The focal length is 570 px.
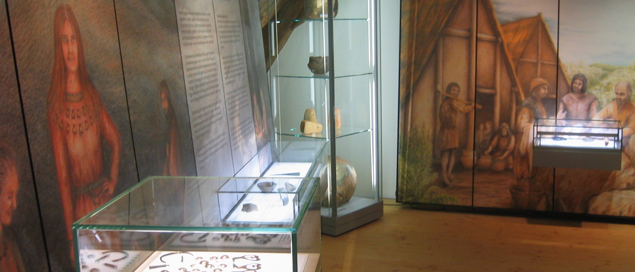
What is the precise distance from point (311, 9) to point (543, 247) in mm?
2293

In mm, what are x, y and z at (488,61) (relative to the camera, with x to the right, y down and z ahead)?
(1319, -577, 4426)

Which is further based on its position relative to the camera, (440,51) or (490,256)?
(440,51)

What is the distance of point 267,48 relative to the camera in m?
4.07

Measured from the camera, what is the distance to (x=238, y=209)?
1.66 metres

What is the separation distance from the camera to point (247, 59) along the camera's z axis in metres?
3.54

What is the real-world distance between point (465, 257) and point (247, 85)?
1810mm

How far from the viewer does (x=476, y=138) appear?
458 centimetres

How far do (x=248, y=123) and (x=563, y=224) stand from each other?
2.62 meters

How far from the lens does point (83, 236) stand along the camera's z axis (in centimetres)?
146

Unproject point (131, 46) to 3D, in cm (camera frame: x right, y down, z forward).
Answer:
(-70, -34, 215)

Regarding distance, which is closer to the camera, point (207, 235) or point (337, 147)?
point (207, 235)

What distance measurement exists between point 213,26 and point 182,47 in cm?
43

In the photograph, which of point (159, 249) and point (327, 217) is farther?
point (327, 217)

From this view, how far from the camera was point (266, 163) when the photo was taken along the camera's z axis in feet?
12.0

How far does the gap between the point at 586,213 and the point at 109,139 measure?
377 cm

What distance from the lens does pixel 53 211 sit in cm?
171

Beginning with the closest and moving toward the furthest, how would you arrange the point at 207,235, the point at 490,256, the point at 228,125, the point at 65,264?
the point at 207,235 → the point at 65,264 → the point at 228,125 → the point at 490,256

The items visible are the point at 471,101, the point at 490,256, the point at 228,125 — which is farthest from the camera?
the point at 471,101

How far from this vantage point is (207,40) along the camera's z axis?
9.54 feet

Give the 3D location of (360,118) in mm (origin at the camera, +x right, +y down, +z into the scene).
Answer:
(331, -133, 4379)

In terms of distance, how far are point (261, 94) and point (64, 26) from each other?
6.85 ft

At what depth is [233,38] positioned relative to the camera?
10.8ft
